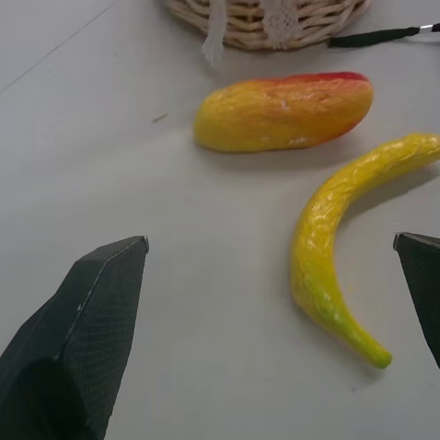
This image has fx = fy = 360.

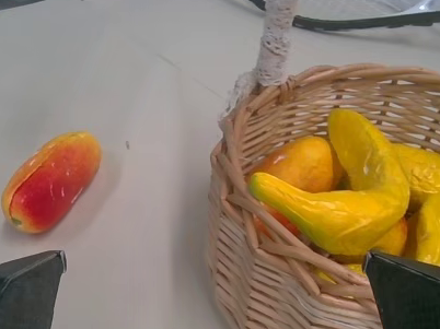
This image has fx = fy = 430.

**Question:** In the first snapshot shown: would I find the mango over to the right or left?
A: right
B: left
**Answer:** A

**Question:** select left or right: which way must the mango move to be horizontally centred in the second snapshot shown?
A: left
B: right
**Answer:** B

